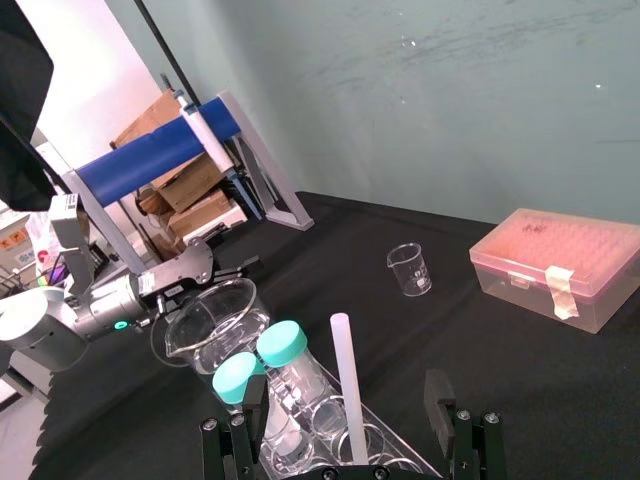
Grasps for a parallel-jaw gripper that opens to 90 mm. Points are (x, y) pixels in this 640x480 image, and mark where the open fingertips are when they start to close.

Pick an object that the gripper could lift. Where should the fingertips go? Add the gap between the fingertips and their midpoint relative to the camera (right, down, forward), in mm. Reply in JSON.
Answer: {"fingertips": [[386, 283], [436, 265]], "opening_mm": 61, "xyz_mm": [101, 33, 455]}

